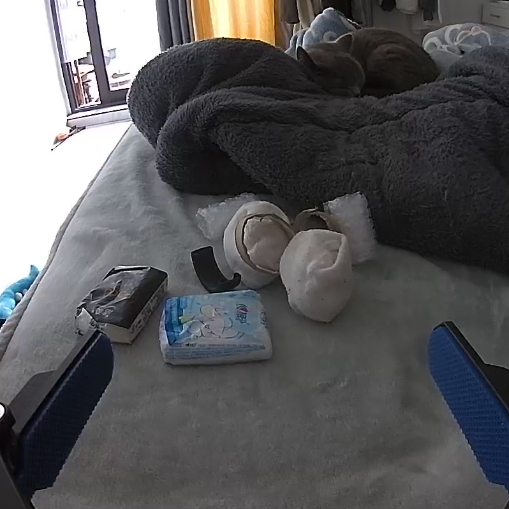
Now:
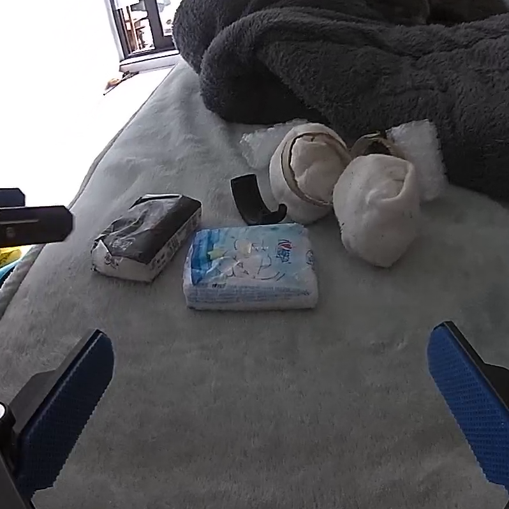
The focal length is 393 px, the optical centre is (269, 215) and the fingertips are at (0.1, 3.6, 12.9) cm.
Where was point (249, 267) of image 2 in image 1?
[214, 329]
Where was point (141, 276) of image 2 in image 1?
[123, 338]
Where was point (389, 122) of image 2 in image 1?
[326, 195]
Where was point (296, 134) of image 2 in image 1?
[246, 214]
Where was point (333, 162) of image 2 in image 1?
[279, 236]
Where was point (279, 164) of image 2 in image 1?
[232, 239]
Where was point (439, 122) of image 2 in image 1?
[370, 193]
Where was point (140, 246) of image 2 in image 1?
[121, 313]
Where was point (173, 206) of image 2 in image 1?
[144, 277]
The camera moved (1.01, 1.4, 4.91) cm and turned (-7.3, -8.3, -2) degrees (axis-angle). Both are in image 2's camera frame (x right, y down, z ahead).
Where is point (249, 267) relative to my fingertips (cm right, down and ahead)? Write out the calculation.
In image 1: (214, 329)
Lens distortion: too large to triangulate
Depth ~ 21.6 cm
Right of the camera = (x - centre x) * depth / focal length = (249 - 269) * 21.6 / 393 = -1.1 cm
Down from the camera = (y - centre y) * depth / focal length = (267 - 215) * 21.6 / 393 = 2.9 cm
From the fingertips = (right, down, depth) - fingertips = (-1.1, 2.9, 21.6) - (0.1, 3.6, 12.9) = (-1.2, -0.7, 8.7) cm
Would closing now pinch that exact spot? no
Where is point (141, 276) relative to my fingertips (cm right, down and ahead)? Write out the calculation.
In image 1: (123, 338)
Lens distortion: too large to triangulate
Depth ~ 22.8 cm
Right of the camera ~ -7.8 cm
Down from the camera ~ 3.7 cm
From the fingertips = (right, down, depth) - fingertips = (-7.8, 3.7, 22.8) - (0.1, 3.6, 12.9) = (-7.9, 0.1, 9.9) cm
Would closing now pinch that exact spot? no
